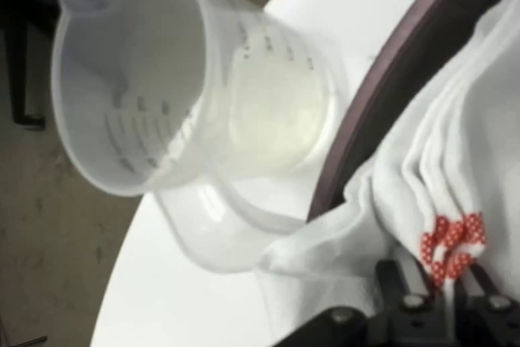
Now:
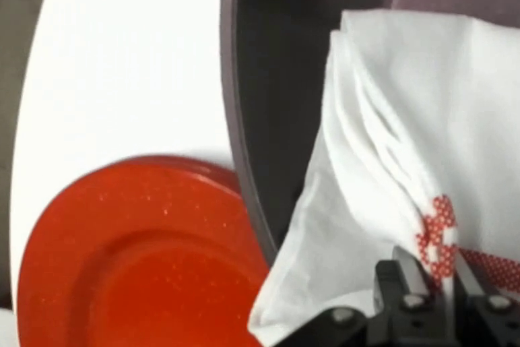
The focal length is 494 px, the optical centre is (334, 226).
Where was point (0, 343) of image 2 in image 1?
out of view
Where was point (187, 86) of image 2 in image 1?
[254, 332]
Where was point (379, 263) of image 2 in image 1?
moved
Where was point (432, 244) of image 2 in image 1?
moved
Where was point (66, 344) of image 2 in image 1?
out of view
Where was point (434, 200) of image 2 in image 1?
moved
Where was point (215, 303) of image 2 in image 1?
out of view
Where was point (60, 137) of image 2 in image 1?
out of view
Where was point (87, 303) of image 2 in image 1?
out of view
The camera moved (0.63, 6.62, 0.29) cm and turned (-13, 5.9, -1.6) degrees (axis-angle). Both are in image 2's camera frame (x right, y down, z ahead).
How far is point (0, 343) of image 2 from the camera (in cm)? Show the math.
Match in image 1: out of view, so can't triangulate
Estimated depth ≈ 95.6 cm
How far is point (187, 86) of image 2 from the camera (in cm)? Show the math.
Match in image 1: (254, 332)
Lens distortion: small
With the camera's turn undone = (254, 332) rotated by (13, -5.9, 1.6) degrees = (202, 216)
Disparity in y = 216 − 86 = 130 px
Pixels from centre = 216 − 226 = -10 px
Depth = (focal length × move down − pixels from centre × move ahead) ÷ disparity = (494 × 6.62 − (-10) × 0.29) ÷ 130 = (3270.28 − (-2.9)) ÷ 130 = 3273.18 ÷ 130 = 25.2 cm
